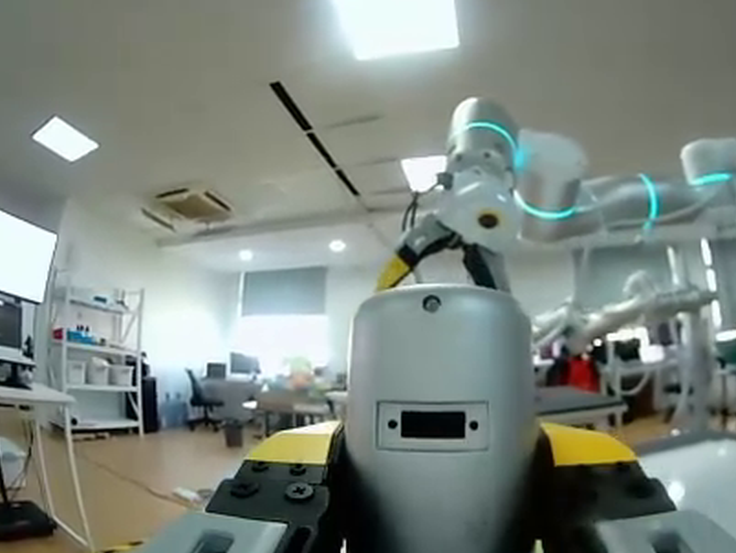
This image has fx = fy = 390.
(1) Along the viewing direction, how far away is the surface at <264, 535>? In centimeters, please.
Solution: That's 5.9 centimeters.
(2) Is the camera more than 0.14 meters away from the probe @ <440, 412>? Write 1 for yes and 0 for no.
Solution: 0
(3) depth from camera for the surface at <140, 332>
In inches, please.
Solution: I'd estimate 162.0 inches.
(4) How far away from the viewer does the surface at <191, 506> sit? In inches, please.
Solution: I'd say 79.9 inches.
